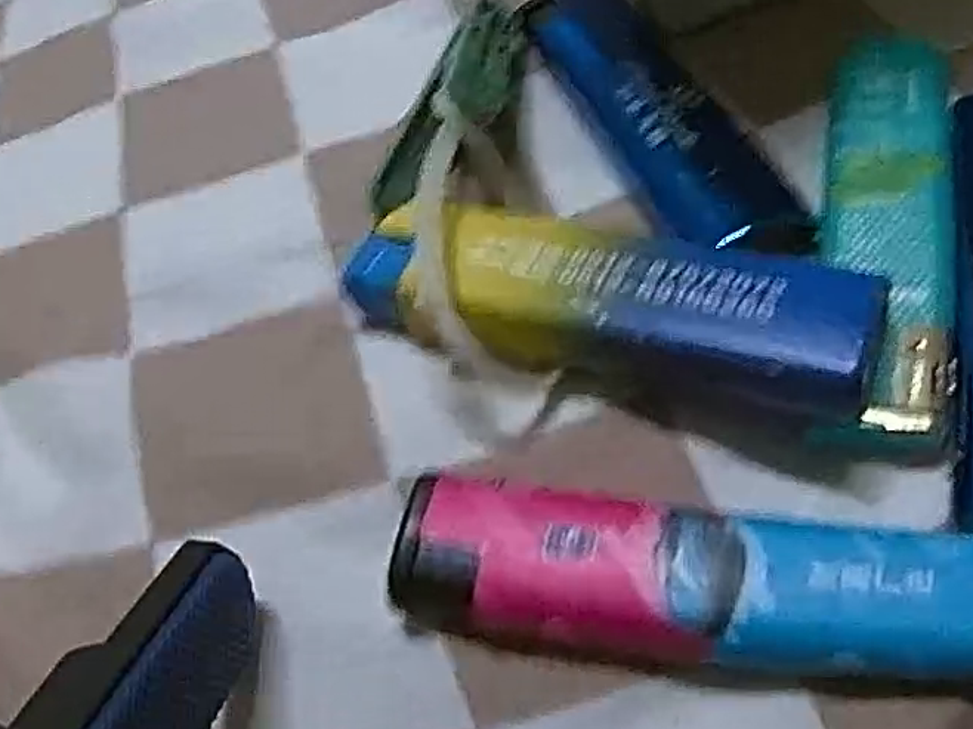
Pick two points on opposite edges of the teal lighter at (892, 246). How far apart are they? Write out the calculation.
Physical size ≈ 2.1 cm
Edges: (818, 246), (953, 246)
Apparent size = 953 - 818 = 135 px
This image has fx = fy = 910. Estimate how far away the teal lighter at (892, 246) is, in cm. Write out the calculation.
Depth = focal length * physical size / apparent size = 910 * 2.1 / 135 = 14.2 cm
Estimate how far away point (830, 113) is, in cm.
15.2
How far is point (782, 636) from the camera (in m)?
0.097
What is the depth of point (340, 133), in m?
0.166
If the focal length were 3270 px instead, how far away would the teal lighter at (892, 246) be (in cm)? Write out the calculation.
Depth = focal length * physical size / apparent size = 3270 * 2.1 / 135 = 50.9 cm
